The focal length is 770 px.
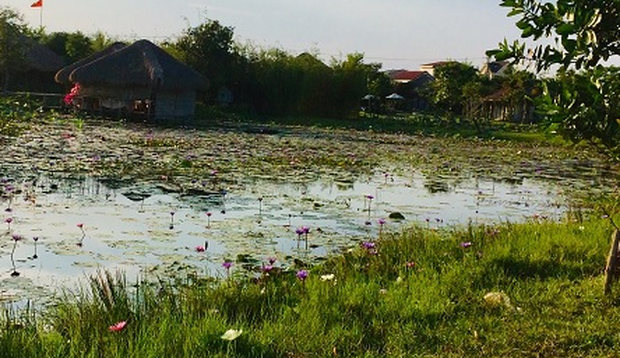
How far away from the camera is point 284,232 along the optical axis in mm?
8156

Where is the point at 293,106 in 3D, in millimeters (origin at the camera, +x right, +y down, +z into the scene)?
(-846, -3719, 39708)

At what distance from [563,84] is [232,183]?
288 inches

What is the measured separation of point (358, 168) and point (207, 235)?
8.37 metres

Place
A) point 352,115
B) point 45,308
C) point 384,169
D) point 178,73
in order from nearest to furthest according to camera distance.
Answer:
point 45,308 → point 384,169 → point 178,73 → point 352,115

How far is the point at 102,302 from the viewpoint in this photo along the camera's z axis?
15.1 ft

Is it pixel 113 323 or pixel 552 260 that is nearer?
pixel 113 323

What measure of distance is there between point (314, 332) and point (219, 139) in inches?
681

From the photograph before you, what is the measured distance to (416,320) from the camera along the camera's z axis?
4.74 metres

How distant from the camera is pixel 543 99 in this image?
17.4 feet

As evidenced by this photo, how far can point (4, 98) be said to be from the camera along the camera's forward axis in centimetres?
2963

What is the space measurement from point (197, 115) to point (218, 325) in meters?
30.4

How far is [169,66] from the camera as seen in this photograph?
31445 mm

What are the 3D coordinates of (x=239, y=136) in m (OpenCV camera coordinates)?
(-2.12, -1.28, 22.98)

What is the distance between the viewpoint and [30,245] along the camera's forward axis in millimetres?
6742

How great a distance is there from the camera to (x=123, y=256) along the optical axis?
660 cm

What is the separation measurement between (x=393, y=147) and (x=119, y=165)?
1121cm

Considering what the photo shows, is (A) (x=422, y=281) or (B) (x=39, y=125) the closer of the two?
(A) (x=422, y=281)

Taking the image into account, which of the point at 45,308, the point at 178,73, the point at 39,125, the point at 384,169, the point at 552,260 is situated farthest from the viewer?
the point at 178,73

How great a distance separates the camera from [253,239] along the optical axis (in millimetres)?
7650

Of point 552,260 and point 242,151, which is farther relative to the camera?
point 242,151

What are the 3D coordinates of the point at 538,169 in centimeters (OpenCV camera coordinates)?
(538, -23, 1884)

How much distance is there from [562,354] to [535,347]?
0.14 m
